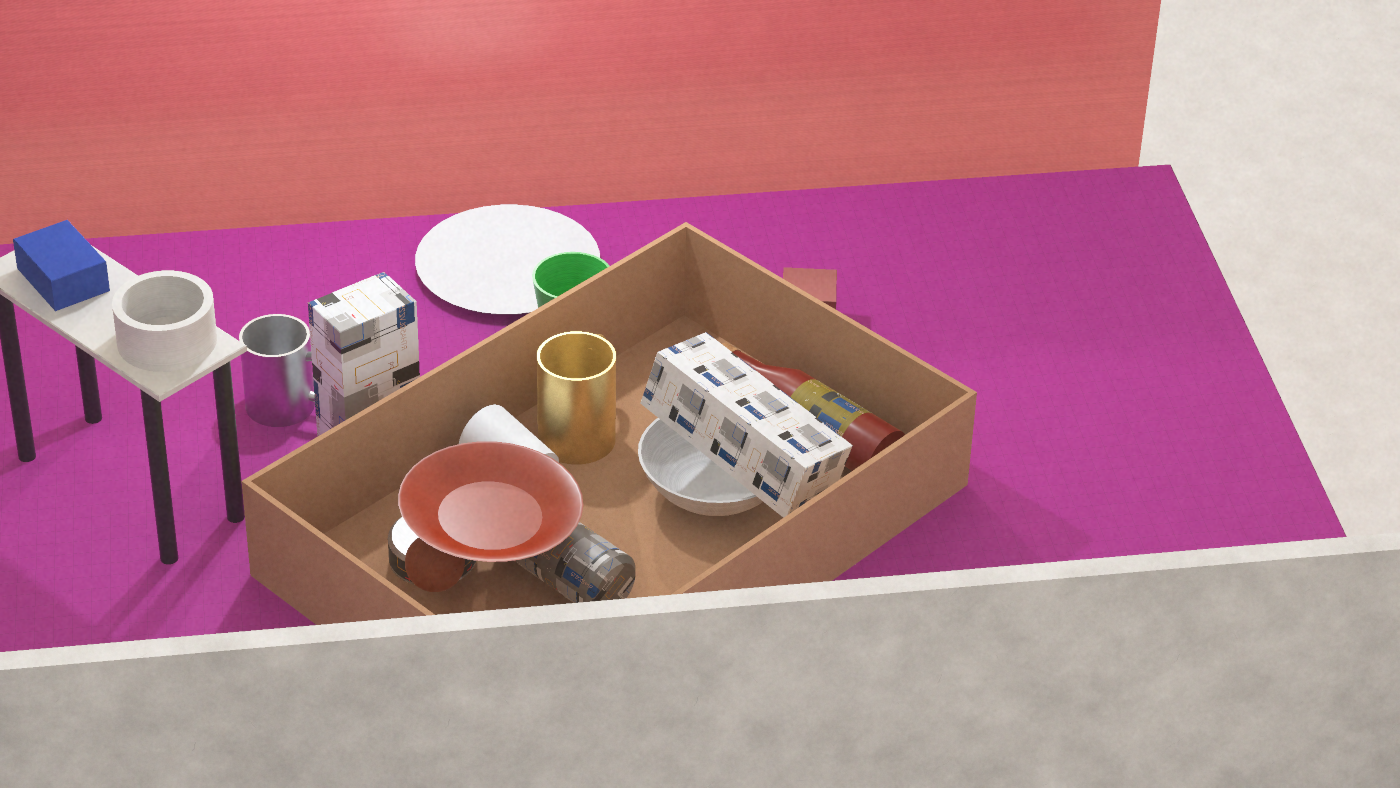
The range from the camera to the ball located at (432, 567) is two hundred eighty-five centimetres.
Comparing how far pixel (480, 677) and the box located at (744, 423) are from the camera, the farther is the box located at (744, 423).
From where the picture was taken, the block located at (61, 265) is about two hundred eighty-nine centimetres away.
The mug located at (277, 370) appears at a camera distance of three hundred seven centimetres.
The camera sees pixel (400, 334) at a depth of three hundred one centimetres.
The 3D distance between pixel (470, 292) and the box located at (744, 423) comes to forty-eight centimetres.
